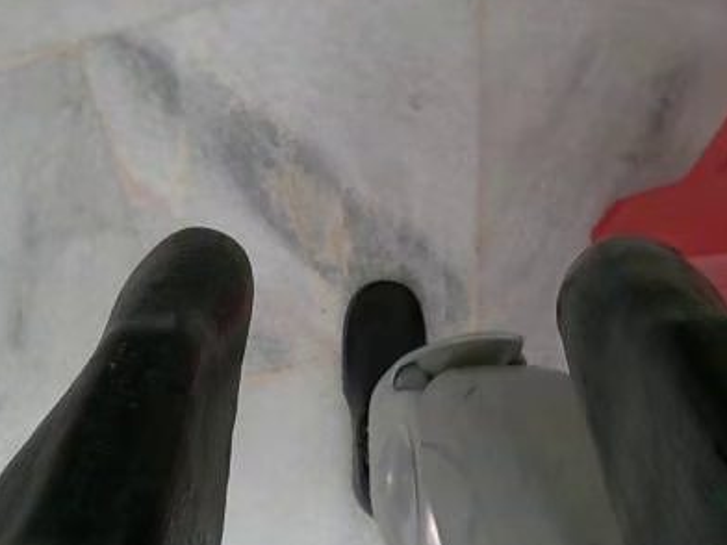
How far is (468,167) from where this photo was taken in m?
0.667

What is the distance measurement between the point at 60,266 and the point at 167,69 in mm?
199

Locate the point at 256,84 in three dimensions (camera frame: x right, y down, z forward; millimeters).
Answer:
(-95, -167, 666)

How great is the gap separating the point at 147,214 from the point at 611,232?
406 millimetres

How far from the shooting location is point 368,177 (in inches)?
26.29

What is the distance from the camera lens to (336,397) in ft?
2.201

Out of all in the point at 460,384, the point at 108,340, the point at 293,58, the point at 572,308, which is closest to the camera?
the point at 108,340

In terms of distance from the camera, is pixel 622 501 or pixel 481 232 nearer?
pixel 622 501

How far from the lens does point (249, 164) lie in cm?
66.7

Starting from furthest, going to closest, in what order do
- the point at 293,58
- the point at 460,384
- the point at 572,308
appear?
1. the point at 293,58
2. the point at 460,384
3. the point at 572,308

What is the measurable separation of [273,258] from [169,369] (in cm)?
60.3

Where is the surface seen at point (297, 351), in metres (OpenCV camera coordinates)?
(-0.058, 0.070, 0.670)

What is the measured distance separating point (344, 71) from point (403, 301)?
0.211m

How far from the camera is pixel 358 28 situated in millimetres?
665

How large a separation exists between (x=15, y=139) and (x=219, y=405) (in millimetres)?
665

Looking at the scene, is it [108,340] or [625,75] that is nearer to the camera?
[108,340]

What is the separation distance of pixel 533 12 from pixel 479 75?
2.96 inches

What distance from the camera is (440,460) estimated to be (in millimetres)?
229

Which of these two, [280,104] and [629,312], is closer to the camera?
[629,312]

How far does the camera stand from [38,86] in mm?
662

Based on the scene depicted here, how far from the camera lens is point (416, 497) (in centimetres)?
31.4

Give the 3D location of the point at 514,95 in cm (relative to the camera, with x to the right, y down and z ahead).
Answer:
(13.5, -15.7, 66.8)

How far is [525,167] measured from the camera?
2.191 feet
